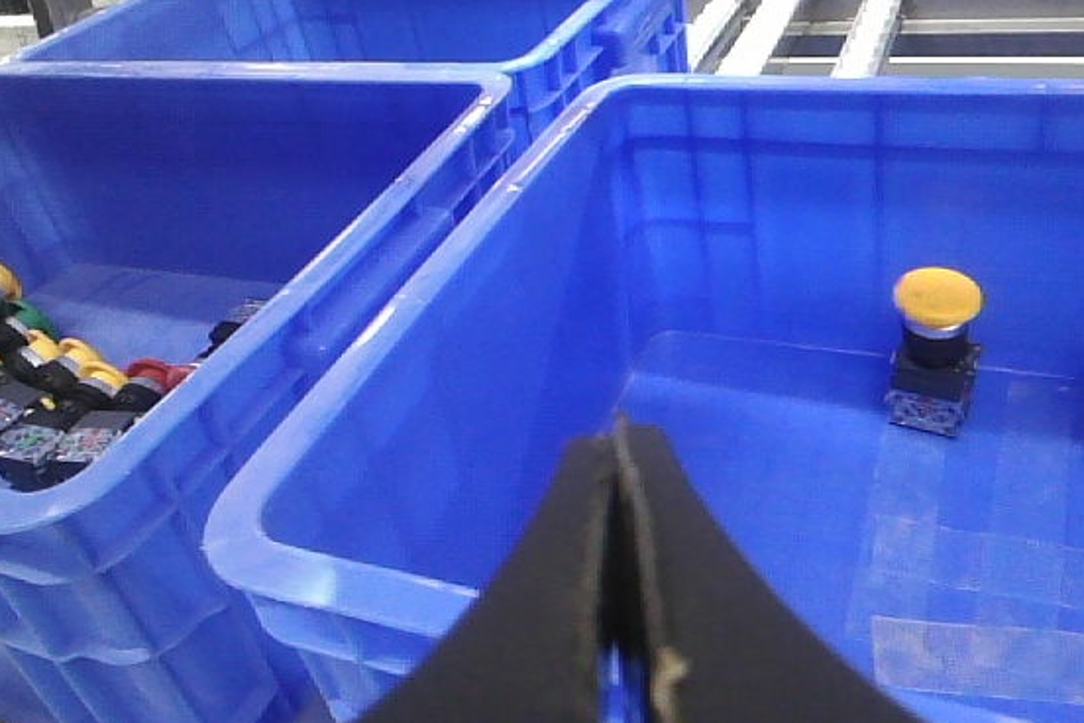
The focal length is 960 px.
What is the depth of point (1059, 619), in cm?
36.3
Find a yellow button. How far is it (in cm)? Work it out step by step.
Pixel: (937, 297)
Edge pixels: (894, 298), (982, 298)
Apparent span = 982 - 894 = 88 px
Physical span ≈ 3.7 cm
Distance = focal length * physical span / apparent span = 960 * 3.7 / 88 = 40.4 cm
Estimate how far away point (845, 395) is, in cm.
47.9
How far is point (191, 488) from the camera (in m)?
0.31
